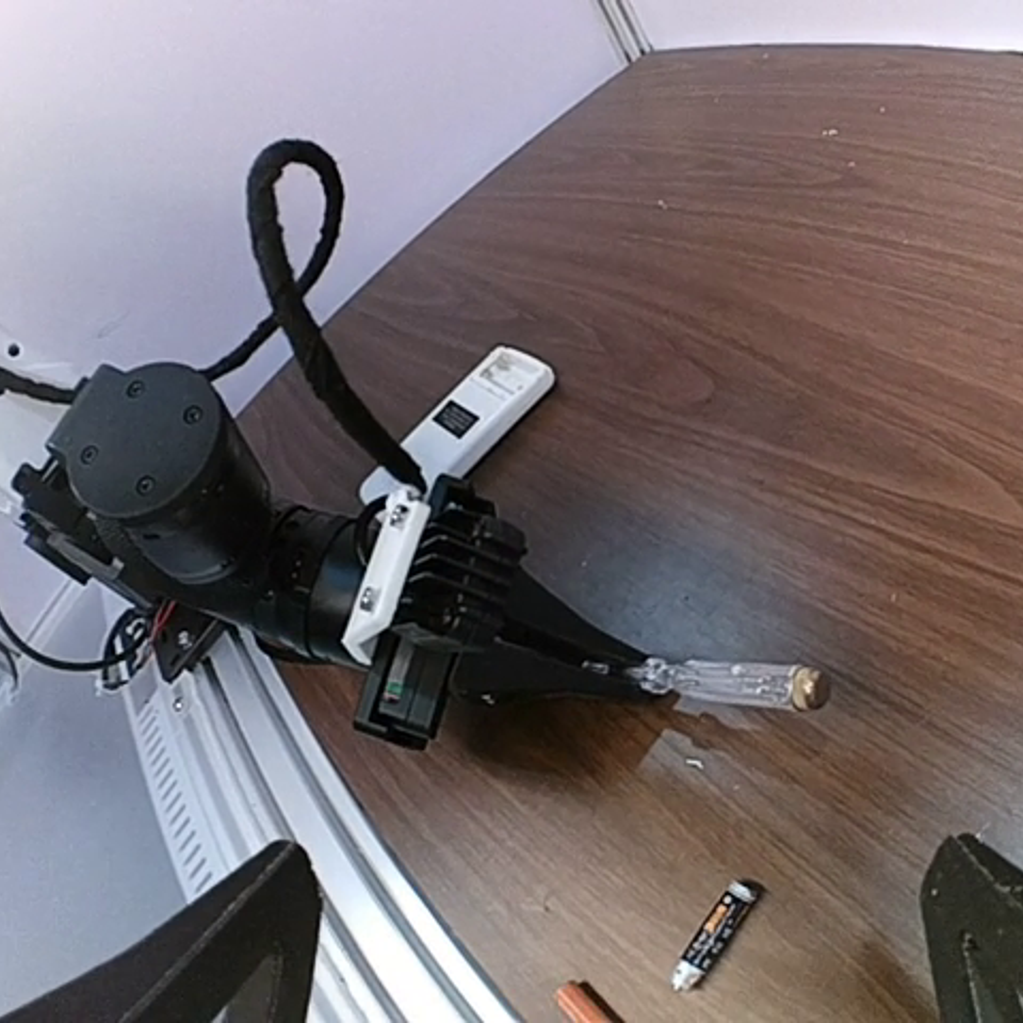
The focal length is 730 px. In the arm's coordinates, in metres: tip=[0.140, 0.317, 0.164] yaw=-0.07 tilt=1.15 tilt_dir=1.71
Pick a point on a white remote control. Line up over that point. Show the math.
White remote control: pixel (508, 382)
Spot straight below the gripper: (826, 944)
Offset right in the picture ≈ -0.129 m
Offset up in the picture ≈ 0.309 m
Picture right, in the arm's axes = (cos(yaw), sin(yaw)) = (cos(-0.07), sin(-0.07)) = (0.998, -0.070)
Picture up, in the arm's axes = (-sin(yaw), cos(yaw)) = (0.070, 0.998)
Move = offset right × picture right + offset up × picture up = -0.129 × (0.998, -0.070) + 0.309 × (0.070, 0.998) = (-0.107, 0.317) m
Target = tip + move = (0.140, 0.317) + (-0.107, 0.317) = (0.033, 0.634) m
Length of the move = √((-0.107)² + 0.317²) = 0.335 m
Lined up before the move (within 0.02 m)? 0.335 ≥ 0.02, so no
